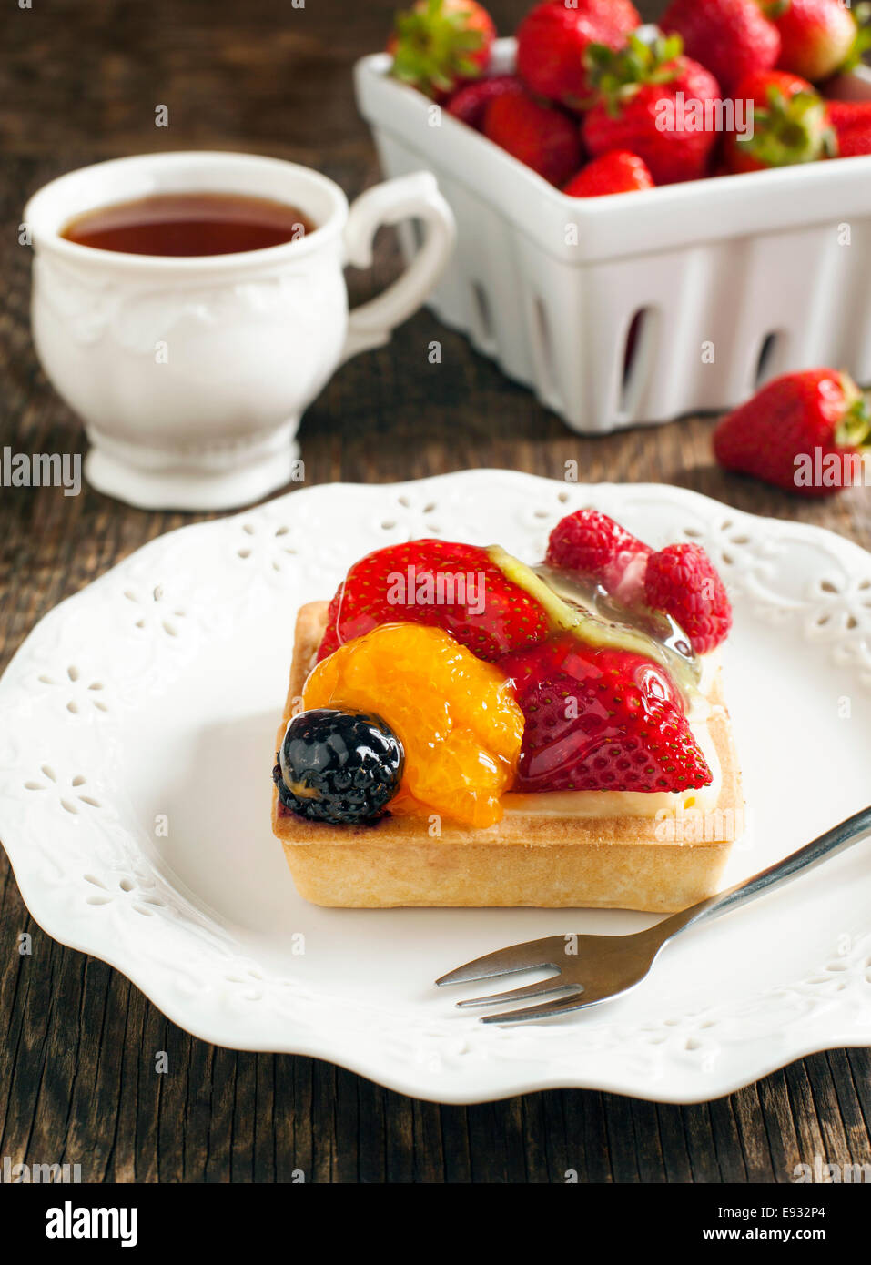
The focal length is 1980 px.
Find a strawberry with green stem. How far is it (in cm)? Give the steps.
Pixel: (653, 106)
Endpoints: (602, 45), (703, 175)
Size in pixels = √((703 − 602)² + (175 − 45)²) = 165 px
Physical size ≈ 4.0 cm
Depth = focal length × physical size / size in pixels = 1980 × 4.0 / 165 = 48.0 cm
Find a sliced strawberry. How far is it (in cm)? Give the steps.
Pixel: (434, 599)
Endpoints: (339, 589), (543, 612)
Size in pixels = √((543 − 339)² + (612 − 589)²) = 205 px
Physical size ≈ 3.7 cm
Depth = focal length × physical size / size in pixels = 1980 × 3.7 / 205 = 35.7 cm
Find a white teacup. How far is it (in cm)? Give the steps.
Pixel: (214, 323)
Endpoints: (70, 402), (442, 197)
Size in pixels = √((442 − 70)² + (402 − 197)²) = 425 px
Physical size ≈ 10.0 cm
Depth = focal length × physical size / size in pixels = 1980 × 10.0 / 425 = 46.6 cm
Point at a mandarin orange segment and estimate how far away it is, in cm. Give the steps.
Pixel: (432, 715)
Endpoints: (356, 639), (505, 791)
Size in pixels = √((505 − 356)² + (791 − 639)²) = 213 px
Physical size ≈ 3.7 cm
Depth = focal length × physical size / size in pixels = 1980 × 3.7 / 213 = 34.4 cm
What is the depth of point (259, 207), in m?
0.485
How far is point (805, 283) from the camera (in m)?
0.500
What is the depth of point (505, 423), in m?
0.523
